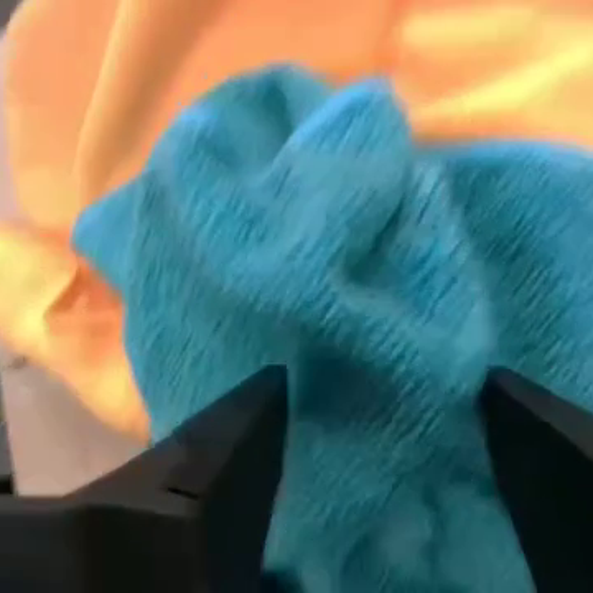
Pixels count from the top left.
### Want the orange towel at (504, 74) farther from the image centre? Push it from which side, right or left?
left

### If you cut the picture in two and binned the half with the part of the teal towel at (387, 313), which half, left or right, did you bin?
right

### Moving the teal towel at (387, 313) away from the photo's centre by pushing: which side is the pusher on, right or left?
left

